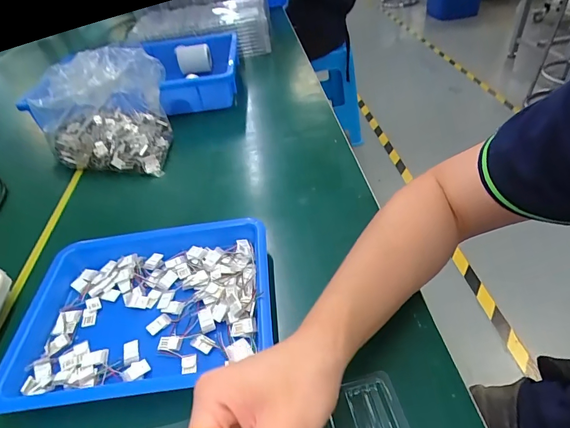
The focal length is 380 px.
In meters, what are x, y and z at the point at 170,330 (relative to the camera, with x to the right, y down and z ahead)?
(-0.100, 0.101, 0.330)

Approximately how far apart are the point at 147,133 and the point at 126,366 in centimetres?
36.4

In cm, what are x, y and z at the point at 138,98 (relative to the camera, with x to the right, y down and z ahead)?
(-21.6, -16.9, 55.8)

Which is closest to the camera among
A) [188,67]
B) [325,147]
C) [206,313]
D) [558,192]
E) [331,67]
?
[558,192]

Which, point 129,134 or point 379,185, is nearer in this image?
point 129,134

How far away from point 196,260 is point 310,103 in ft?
1.216

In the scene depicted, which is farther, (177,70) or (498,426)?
(177,70)

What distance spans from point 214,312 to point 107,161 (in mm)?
328

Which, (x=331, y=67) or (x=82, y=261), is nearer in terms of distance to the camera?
(x=82, y=261)

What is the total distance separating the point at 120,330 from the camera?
333mm

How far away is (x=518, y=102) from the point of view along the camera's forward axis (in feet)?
6.875

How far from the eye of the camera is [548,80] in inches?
77.80

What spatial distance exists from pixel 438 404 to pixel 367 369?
0.052 metres

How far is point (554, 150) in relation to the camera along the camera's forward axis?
0.250 metres

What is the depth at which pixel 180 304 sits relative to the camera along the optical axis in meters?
0.345

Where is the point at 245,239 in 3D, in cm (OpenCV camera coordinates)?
(-4.1, 2.7, 40.0)

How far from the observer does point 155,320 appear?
335 mm

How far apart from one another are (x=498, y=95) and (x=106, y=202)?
2203 mm

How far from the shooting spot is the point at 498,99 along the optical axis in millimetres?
2094

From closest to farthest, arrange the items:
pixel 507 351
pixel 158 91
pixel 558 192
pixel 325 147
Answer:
pixel 558 192 < pixel 325 147 < pixel 158 91 < pixel 507 351

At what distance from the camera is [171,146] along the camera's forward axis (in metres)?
0.579

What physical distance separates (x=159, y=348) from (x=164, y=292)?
0.185 ft

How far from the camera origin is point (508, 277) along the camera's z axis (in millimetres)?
921
